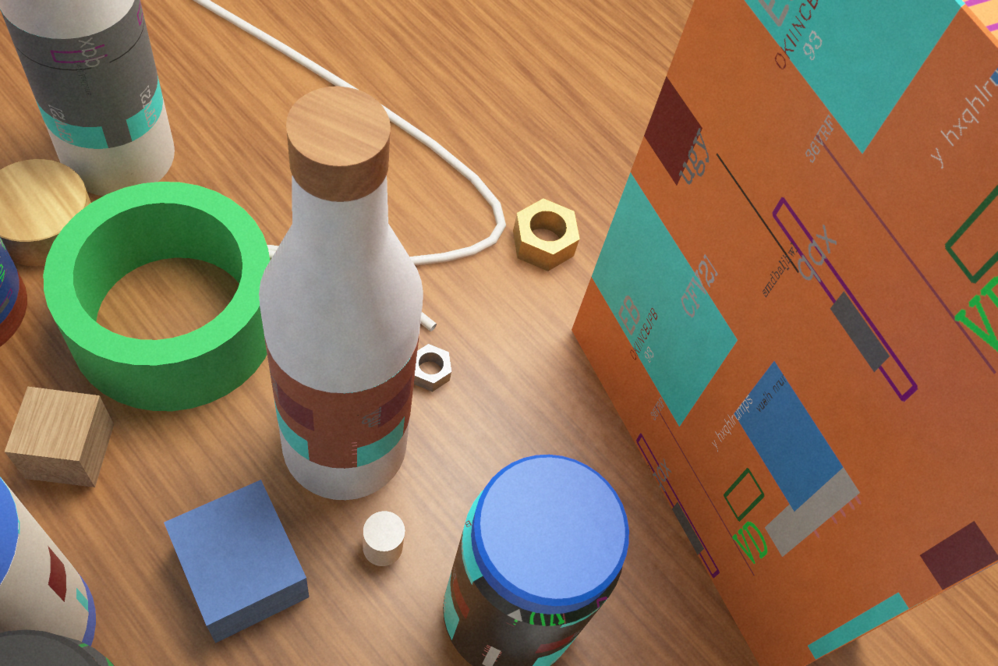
1. From the camera, how far is the roll of tape @ (138, 242), in cm? Number only.
51.3
2. How far is the block @ (238, 560) away from the cap @ (383, 538), in cm? Number only.
6.3
3. Quick check: width of the cap @ (383, 538), in cm? Number only.
1.8
4. How much is the width of the block @ (238, 560), in cm? Number only.
4.3
5. What's the end-to-end length of the cap @ (383, 538), in cm? Number only.
2.5
6. Which one's further back, the nut @ (439, 359) or the block @ (238, 560)?
nut
